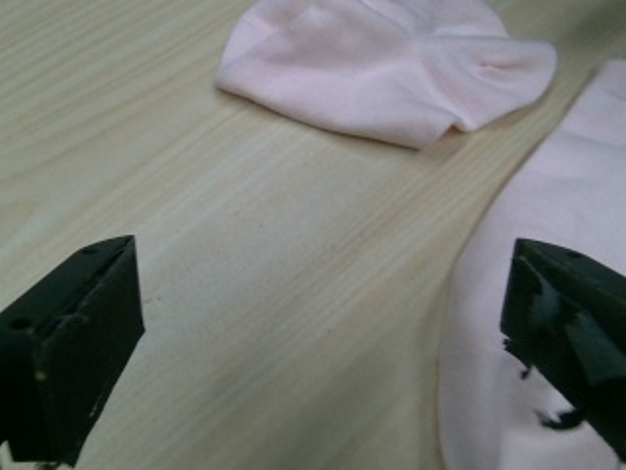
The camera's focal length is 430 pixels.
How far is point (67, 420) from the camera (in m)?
0.067
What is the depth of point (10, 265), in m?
0.146
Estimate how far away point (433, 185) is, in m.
0.158
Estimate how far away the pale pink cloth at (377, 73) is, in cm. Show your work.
Physical size ≈ 13.7 cm
Edges: (218, 73), (552, 73)
Size in pixels = 552 - 218 = 334 px
Distance = focal length × physical size / size in pixels = 430 × 13.7 / 334 = 17.6 cm
